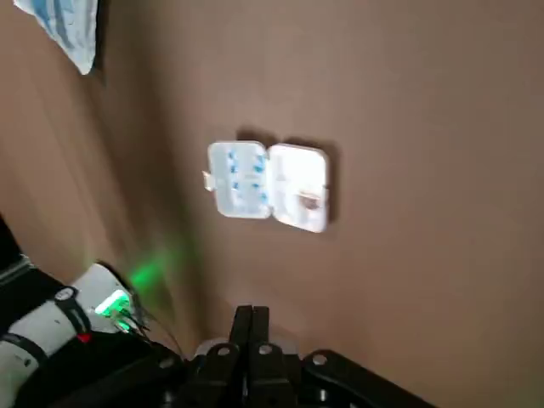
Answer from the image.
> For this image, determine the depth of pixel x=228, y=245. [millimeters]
approximately 566 mm
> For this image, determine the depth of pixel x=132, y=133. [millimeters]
approximately 563 mm
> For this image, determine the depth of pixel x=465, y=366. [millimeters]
approximately 420 mm
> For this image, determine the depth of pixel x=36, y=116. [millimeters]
approximately 713 mm
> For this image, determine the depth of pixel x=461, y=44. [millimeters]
approximately 271 mm
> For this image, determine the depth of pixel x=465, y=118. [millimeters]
approximately 294 mm
